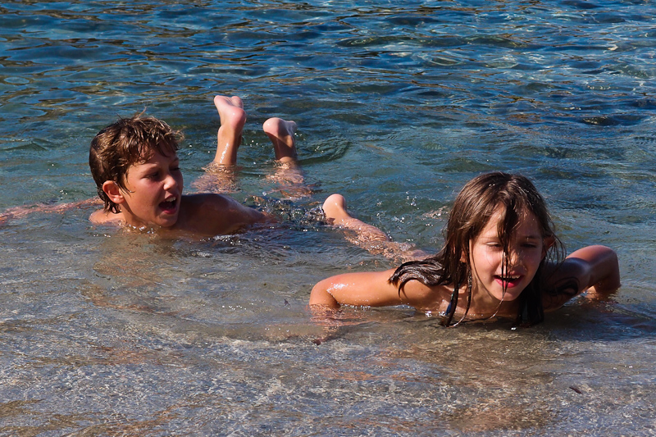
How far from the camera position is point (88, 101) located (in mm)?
16422

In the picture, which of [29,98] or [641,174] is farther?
[29,98]

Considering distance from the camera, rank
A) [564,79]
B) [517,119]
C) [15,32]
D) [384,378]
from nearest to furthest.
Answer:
[384,378]
[517,119]
[564,79]
[15,32]

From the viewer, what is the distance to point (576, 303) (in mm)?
7711

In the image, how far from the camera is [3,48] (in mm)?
19797

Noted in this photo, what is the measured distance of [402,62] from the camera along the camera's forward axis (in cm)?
1986

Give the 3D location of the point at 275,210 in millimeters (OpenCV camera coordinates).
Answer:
(-372, -58, 10633)

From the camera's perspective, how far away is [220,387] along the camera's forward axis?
5355 mm

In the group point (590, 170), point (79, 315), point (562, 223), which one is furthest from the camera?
point (590, 170)

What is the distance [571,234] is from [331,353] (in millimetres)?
4018

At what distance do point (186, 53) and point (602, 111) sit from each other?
7033 millimetres

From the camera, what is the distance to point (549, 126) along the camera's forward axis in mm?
14531

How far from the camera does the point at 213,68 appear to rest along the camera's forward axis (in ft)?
63.2

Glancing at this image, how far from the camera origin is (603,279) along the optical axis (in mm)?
7742

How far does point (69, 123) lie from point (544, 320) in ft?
28.3

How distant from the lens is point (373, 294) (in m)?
7.37

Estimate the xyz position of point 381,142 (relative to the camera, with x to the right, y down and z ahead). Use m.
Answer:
(0.49, -0.70, 13.90)

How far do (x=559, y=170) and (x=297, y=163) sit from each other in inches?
87.0

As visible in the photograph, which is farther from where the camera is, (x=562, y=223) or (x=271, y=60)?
(x=271, y=60)

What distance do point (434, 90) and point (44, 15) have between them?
8.04 m

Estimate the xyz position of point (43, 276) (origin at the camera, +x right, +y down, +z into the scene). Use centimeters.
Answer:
(-147, 30, 778)

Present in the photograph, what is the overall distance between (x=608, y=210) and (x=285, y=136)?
3100mm
